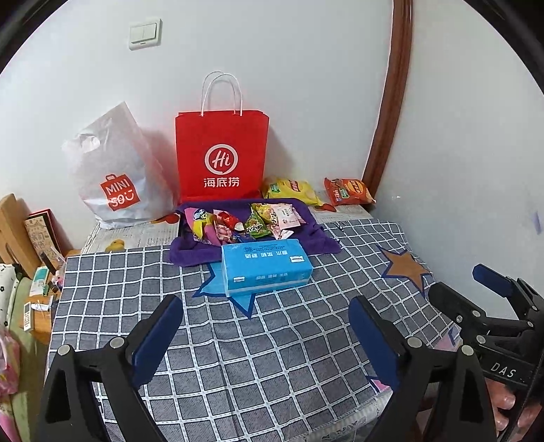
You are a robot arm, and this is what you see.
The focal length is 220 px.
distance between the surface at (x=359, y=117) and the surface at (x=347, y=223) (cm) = 39.4
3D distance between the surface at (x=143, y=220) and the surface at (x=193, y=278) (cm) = 26.0
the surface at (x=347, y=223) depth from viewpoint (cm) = 60.7
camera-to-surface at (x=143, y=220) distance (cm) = 51.2
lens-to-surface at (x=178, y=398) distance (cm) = 19.8
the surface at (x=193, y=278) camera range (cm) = 38.6
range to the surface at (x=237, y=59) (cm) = 45.8
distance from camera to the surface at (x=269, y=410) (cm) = 20.6
